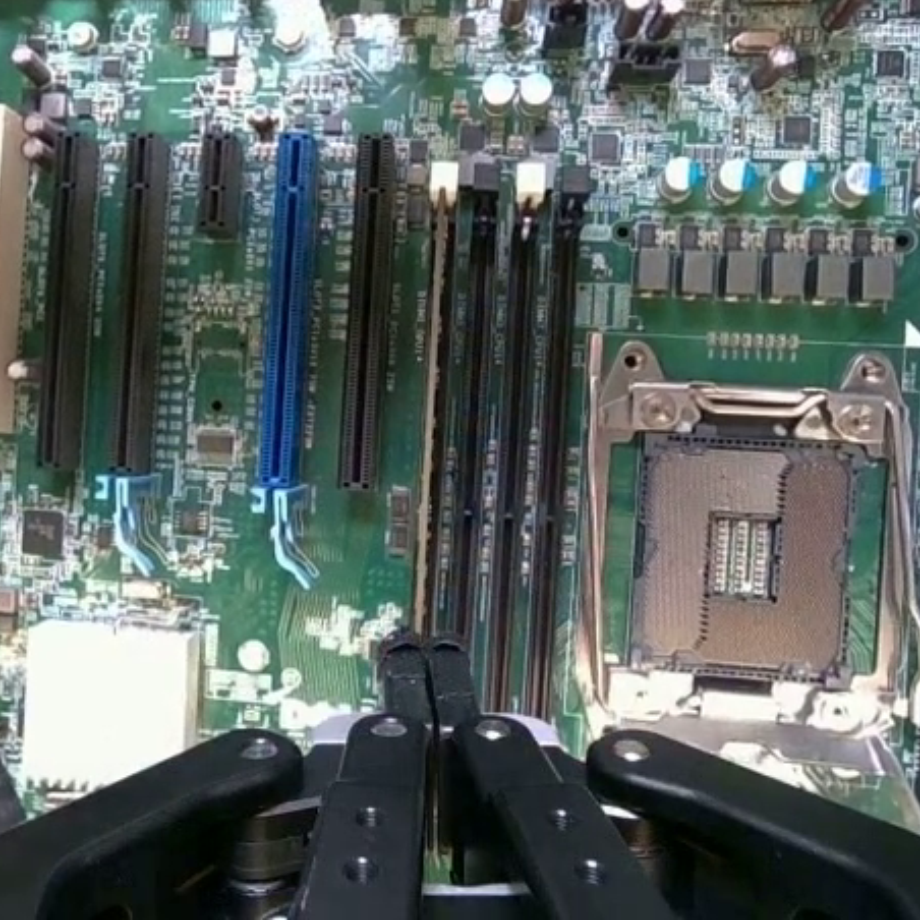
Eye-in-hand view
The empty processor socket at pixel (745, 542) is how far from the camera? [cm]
Close to 19.5 centimetres.
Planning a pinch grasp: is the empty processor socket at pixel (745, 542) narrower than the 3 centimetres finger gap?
No.
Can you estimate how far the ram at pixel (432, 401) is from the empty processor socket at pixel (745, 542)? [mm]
The distance is about 84 millimetres.
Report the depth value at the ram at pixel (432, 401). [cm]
Roughly 20.2 centimetres from the viewpoint.
